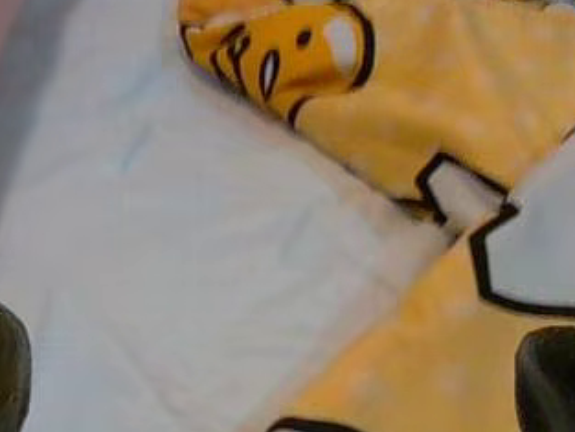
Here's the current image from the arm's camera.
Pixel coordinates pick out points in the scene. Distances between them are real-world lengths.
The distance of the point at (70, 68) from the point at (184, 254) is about 17.4 cm.
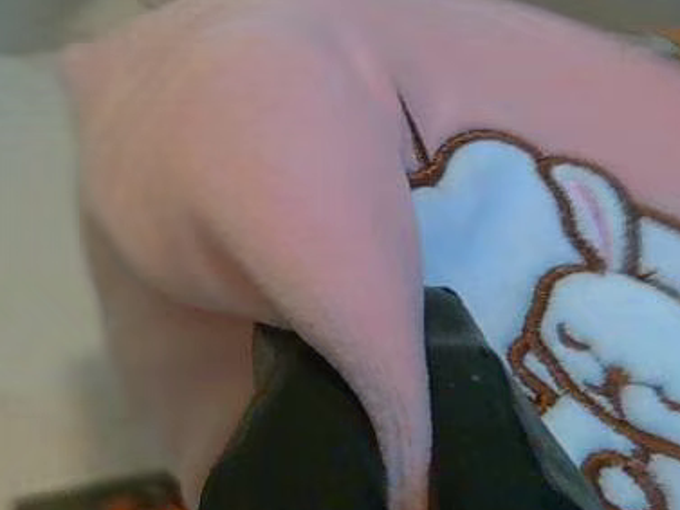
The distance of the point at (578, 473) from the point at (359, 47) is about 8.5 cm.
